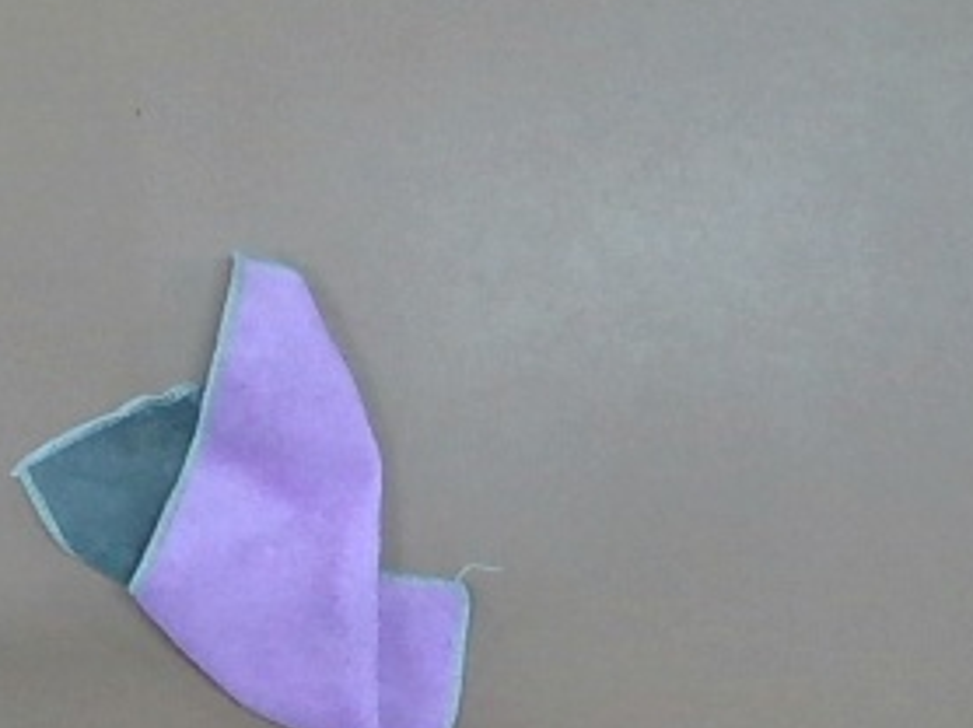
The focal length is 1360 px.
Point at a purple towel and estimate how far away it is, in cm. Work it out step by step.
Position in the image: (232, 502)
Edge pixels: (162, 392), (457, 702)
Apparent size = √((457 − 162)² + (702 − 392)²) = 428 px
Actual size ≈ 19.9 cm
Distance from the camera = focal length × actual size ÷ apparent size = 1360 × 19.9 ÷ 428 = 63.2 cm
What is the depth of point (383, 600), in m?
0.63
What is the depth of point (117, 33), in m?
0.61
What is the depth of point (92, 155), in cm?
61.7
